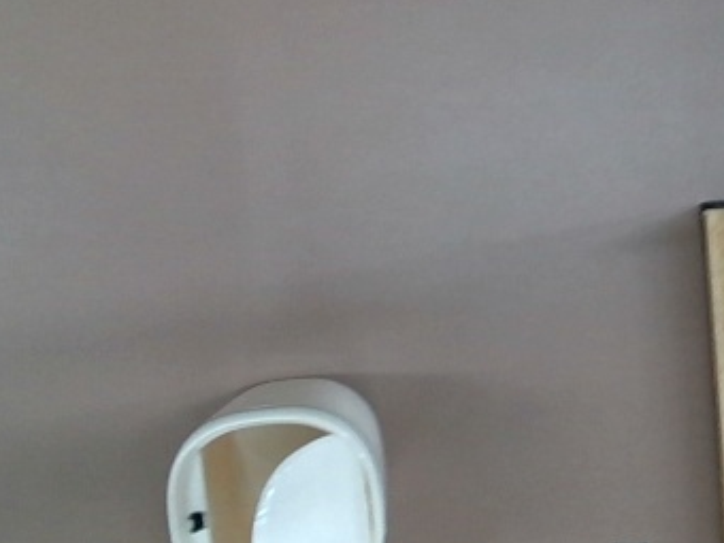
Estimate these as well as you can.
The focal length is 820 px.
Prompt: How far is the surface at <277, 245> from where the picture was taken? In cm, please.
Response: around 64.2 centimeters

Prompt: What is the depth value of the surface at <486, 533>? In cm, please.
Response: around 64.5 centimeters

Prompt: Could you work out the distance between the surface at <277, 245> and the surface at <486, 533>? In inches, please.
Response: around 11.0 inches

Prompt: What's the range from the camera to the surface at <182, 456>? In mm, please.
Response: around 518 millimeters

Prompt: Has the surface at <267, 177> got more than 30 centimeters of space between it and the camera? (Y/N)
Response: Y

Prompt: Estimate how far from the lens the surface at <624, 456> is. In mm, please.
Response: around 632 millimeters

